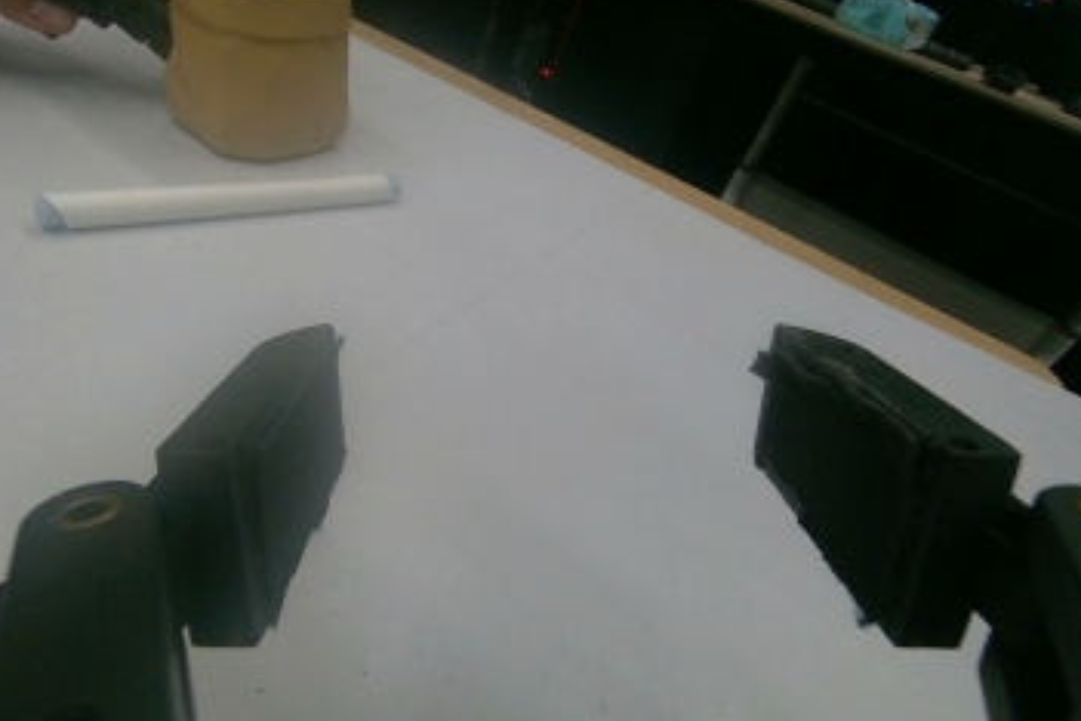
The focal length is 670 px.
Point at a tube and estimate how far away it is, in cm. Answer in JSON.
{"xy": [217, 204], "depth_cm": 26.4}
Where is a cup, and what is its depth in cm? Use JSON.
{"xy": [257, 69], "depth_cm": 27.4}
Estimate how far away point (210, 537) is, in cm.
6.8
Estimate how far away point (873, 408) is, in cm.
7.7
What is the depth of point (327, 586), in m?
0.161
